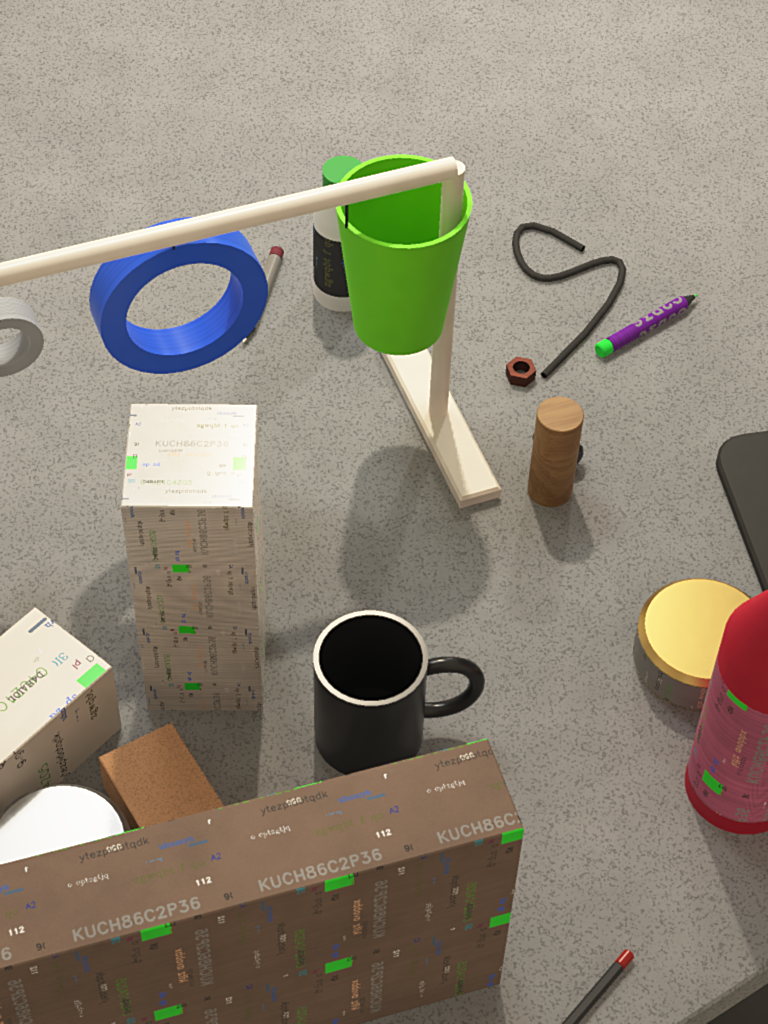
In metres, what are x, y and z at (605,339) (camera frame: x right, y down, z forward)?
(0.162, -0.126, 1.423)

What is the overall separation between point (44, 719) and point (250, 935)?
9.08 inches

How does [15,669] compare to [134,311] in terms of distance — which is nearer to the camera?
[15,669]

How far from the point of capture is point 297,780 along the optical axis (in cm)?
119.9

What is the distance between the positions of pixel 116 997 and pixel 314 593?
0.370 metres

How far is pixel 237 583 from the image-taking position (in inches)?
44.22

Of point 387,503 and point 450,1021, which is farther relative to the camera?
point 387,503

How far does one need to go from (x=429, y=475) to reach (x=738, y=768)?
0.332 m

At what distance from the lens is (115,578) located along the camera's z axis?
1292mm

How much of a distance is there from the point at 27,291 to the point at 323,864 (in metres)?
0.643

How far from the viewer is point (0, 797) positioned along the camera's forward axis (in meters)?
1.143

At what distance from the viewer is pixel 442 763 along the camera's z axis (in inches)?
39.35

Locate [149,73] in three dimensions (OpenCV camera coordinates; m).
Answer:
(-0.194, -0.363, 1.616)

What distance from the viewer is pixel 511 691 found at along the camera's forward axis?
1.243 metres

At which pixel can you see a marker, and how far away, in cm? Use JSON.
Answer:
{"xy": [643, 325], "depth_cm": 143.3}

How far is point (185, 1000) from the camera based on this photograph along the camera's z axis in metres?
1.009

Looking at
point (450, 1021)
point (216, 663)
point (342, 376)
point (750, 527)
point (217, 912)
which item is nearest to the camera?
point (217, 912)

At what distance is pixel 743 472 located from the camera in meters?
1.348
